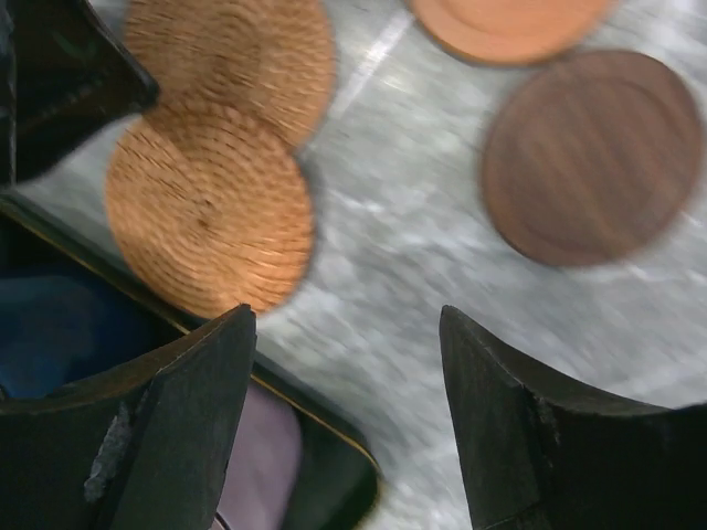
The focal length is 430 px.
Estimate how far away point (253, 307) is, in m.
0.215
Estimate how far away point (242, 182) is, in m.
0.203
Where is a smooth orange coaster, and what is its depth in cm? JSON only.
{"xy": [508, 17], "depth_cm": 16.8}
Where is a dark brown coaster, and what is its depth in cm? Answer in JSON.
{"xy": [592, 155], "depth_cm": 17.7}
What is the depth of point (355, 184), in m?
0.200
